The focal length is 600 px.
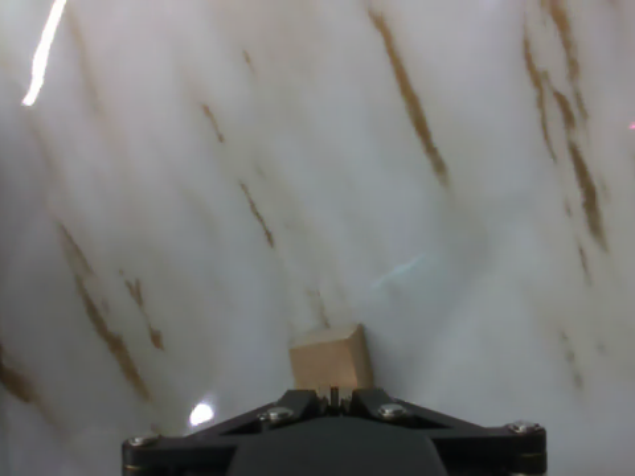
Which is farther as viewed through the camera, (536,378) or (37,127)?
(37,127)

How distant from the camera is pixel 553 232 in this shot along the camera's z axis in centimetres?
27.0

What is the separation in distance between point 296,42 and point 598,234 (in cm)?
16.9

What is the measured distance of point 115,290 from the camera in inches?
12.96

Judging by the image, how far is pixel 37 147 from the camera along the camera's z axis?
13.24 inches

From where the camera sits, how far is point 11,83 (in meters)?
0.338

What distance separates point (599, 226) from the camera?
0.868 feet

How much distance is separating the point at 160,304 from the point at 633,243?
0.769ft

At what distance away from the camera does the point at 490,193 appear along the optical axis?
0.905 feet

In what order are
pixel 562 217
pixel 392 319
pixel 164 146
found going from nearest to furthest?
pixel 562 217
pixel 392 319
pixel 164 146

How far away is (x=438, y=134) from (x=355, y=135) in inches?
1.59

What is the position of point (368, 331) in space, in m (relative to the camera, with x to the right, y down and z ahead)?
(0.025, 0.046, 0.295)

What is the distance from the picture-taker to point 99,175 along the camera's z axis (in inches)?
12.89

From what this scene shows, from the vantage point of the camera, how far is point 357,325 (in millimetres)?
290

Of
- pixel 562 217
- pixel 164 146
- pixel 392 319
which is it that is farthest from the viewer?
pixel 164 146

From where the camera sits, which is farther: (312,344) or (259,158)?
(259,158)

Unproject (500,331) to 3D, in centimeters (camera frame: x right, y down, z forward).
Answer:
(8.6, 4.4, 27.8)

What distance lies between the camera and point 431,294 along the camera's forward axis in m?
0.286

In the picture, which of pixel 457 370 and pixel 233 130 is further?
pixel 233 130

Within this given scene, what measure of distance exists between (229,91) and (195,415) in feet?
0.559

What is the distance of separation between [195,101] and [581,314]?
216mm

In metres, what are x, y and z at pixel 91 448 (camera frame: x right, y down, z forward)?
(-0.124, 0.117, 0.339)

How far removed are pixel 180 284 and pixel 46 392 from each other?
0.339 feet
